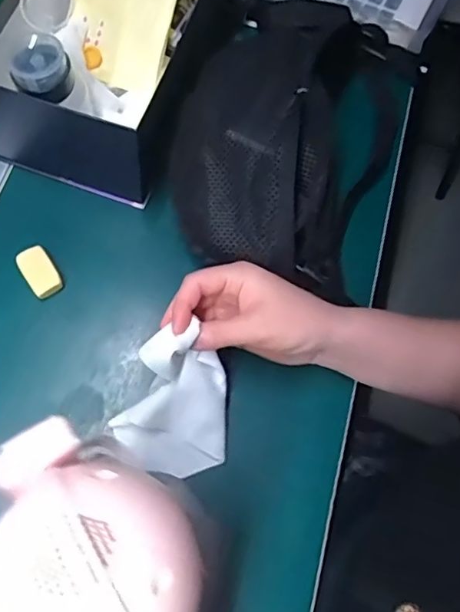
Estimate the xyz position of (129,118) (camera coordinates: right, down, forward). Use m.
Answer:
(-0.090, -0.167, 0.462)

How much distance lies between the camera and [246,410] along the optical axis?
40.8cm

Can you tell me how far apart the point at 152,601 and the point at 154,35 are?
44.9 centimetres

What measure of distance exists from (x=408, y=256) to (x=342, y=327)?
129.0cm

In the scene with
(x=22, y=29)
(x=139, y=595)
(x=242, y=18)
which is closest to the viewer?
(x=139, y=595)

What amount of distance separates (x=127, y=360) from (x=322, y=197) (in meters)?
0.200

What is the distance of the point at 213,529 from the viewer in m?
0.393

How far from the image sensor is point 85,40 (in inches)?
18.74

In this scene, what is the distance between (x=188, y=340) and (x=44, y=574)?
0.195 metres

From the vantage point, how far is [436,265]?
1600 mm

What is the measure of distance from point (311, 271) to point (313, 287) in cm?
1.3

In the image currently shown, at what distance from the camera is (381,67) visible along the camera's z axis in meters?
0.504

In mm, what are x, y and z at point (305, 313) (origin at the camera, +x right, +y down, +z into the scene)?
(51, 5, 376)

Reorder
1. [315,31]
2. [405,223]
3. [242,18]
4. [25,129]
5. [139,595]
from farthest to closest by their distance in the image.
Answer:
[405,223]
[242,18]
[315,31]
[25,129]
[139,595]

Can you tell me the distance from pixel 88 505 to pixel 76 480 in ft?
0.040

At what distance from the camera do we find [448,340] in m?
0.415

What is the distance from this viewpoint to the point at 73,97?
1.383ft

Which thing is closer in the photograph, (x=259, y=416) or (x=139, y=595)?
(x=139, y=595)

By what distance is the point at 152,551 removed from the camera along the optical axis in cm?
19.2

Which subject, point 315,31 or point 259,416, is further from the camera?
point 315,31

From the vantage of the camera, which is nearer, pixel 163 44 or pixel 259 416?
pixel 259 416

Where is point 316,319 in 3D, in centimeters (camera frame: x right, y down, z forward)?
(5.9, 0.9, 37.8)

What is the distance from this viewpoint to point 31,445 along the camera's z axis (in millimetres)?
228
